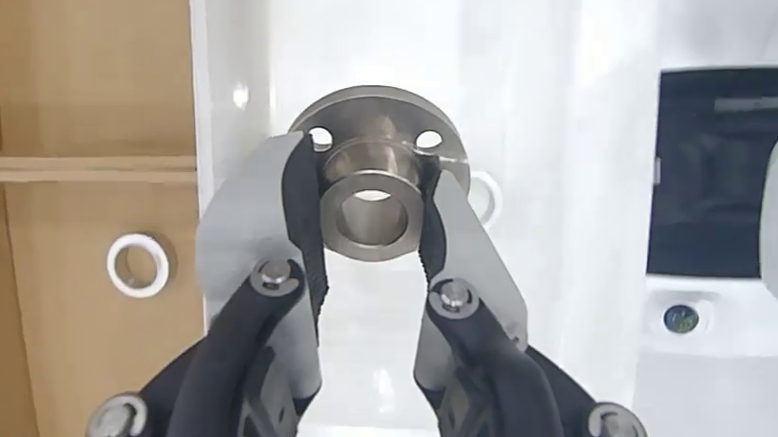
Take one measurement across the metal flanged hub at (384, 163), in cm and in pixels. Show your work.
Real size ≈ 4.6 cm
Edges: (362, 87), (410, 250)
Apparent size = sqrt((410 - 362)^2 + (250 - 87)^2) = 170 px
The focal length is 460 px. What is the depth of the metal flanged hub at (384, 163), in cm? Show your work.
Depth = focal length * real size / apparent size = 460 * 4.6 / 170 = 12.4 cm
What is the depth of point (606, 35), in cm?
30.9
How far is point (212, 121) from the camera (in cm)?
24.6
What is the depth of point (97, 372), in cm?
37.2
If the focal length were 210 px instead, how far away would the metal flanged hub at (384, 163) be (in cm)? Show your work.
Depth = focal length * real size / apparent size = 210 * 4.6 / 170 = 5.7 cm
